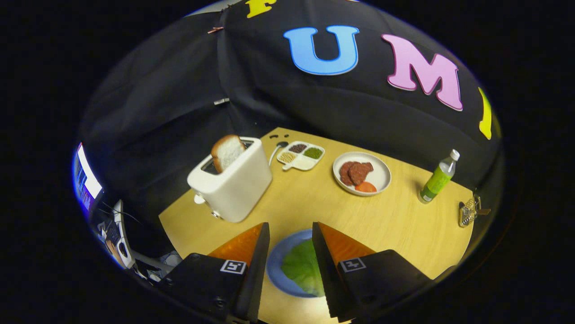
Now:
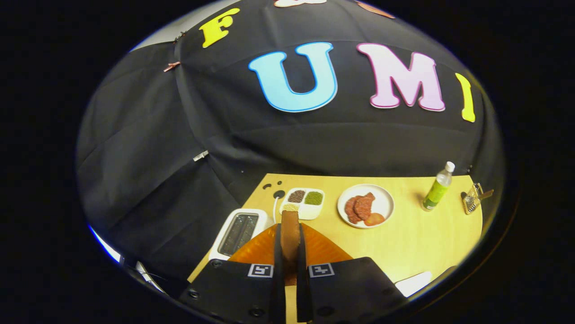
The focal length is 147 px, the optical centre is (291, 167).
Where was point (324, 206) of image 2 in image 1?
[321, 161]
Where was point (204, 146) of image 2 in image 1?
[227, 94]
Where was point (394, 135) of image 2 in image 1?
[405, 116]
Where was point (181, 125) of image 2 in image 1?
[211, 74]
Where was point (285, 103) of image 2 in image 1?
[308, 66]
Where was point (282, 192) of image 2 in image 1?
[285, 143]
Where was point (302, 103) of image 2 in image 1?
[324, 68]
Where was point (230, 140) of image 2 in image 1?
[252, 93]
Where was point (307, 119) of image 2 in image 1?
[326, 84]
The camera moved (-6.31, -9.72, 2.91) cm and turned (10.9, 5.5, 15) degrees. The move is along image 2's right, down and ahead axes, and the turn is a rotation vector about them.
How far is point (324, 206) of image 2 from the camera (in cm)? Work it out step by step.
In image 1: (321, 161)
Lens distortion: too large to triangulate
Depth ≈ 50.0 cm
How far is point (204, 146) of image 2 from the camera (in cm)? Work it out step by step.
In image 1: (227, 94)
Lens distortion: too large to triangulate
Depth ≈ 74.5 cm
